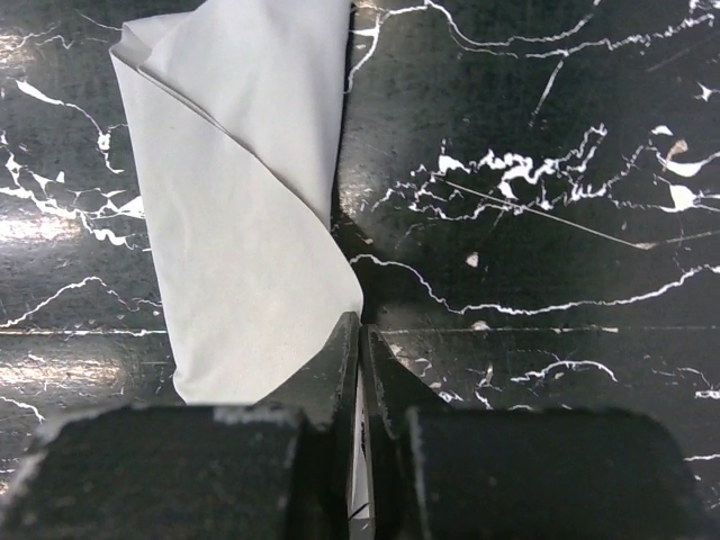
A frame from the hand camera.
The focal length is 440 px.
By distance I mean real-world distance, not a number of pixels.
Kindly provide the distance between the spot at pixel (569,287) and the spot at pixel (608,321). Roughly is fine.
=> About 2 centimetres.
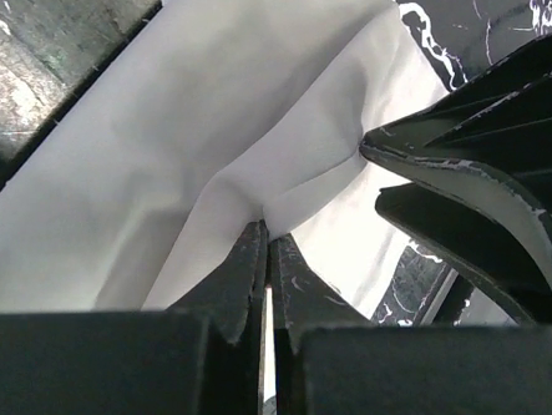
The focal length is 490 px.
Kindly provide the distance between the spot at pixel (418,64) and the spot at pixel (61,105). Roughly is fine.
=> About 16 centimetres.
